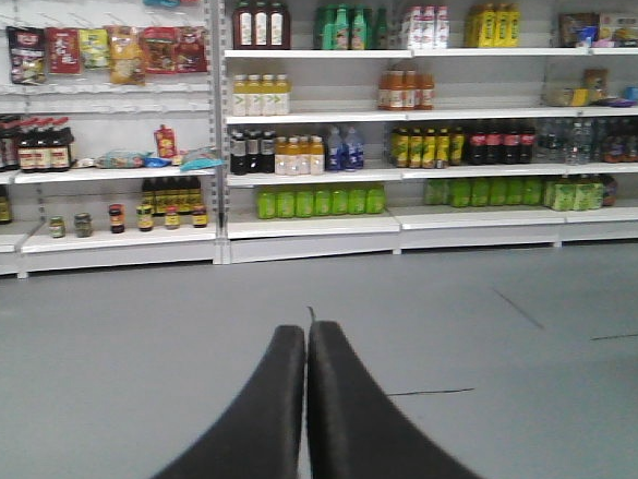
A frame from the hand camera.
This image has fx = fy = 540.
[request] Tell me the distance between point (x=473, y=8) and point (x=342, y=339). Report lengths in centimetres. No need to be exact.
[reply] 304
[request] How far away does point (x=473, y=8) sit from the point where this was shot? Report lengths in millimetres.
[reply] 2780
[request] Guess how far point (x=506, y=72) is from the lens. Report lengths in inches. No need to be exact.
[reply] 119
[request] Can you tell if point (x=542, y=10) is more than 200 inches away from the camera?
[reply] no
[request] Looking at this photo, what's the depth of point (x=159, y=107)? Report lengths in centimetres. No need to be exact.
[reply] 278
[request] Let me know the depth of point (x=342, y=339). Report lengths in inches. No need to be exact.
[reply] 4
